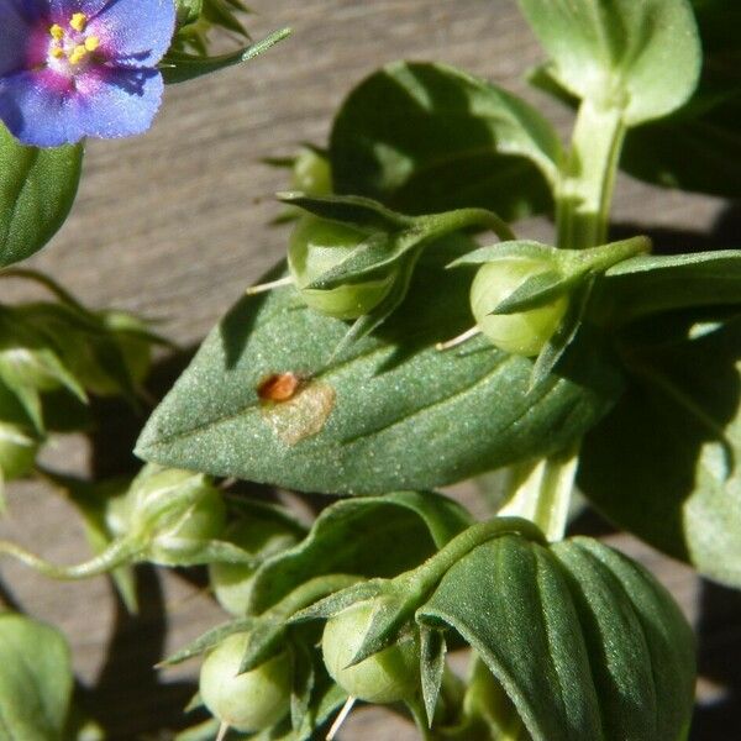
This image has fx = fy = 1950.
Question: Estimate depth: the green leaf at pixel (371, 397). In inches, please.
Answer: 3 in.

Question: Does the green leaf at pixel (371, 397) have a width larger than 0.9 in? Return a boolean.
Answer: False

